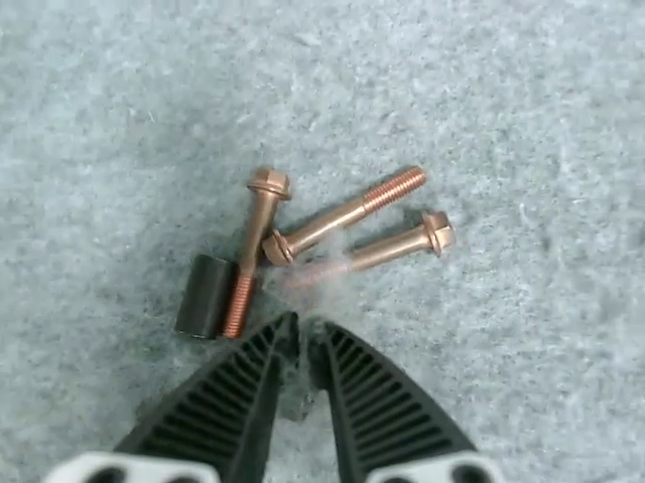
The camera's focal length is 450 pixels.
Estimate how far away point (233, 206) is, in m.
0.21
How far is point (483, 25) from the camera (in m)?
0.22
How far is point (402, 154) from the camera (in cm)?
20.5
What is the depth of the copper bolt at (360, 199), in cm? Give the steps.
True size ≈ 7.5 cm
Opposite edges: (266, 256), (416, 167)
Size in pixels = sqrt((416 - 266)^2 + (256 - 167)^2) = 174 px
Depth = focal length * true size / size in pixels = 450 * 7.5 / 174 = 19.4 cm
